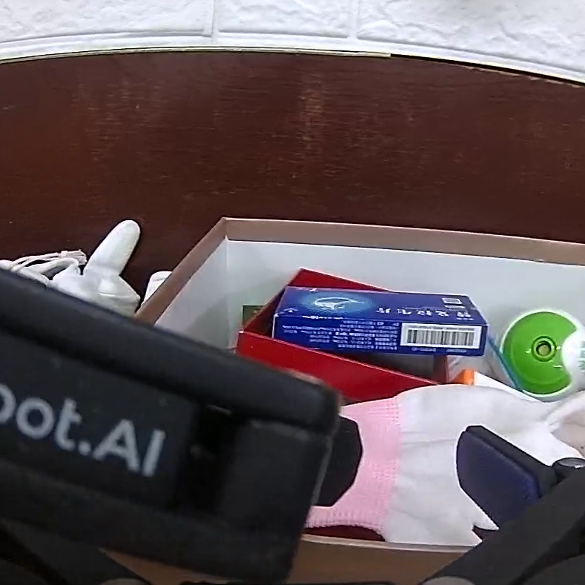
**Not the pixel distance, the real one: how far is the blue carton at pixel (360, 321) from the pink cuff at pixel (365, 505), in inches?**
4 in.

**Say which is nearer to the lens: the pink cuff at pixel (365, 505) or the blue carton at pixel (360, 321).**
The pink cuff.

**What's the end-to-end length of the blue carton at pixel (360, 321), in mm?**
109 mm.

